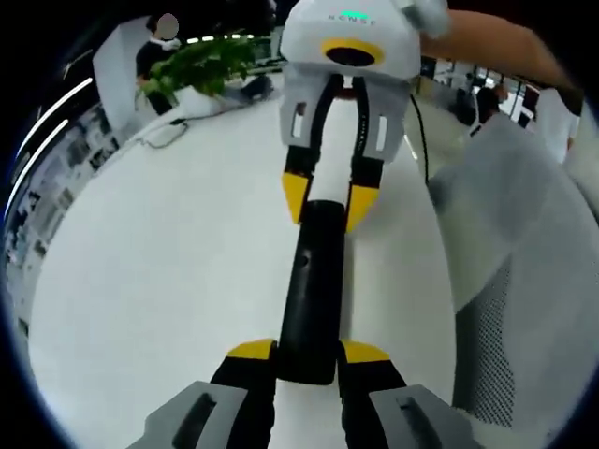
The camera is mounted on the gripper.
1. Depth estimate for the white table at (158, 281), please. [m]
~0.164 meters
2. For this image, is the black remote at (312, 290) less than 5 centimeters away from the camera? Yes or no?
No
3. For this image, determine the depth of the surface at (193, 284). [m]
~0.162 meters
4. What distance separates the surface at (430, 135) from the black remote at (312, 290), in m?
~2.601 meters
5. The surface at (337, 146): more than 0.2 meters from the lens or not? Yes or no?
Yes
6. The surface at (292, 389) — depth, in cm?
~11.3 centimeters
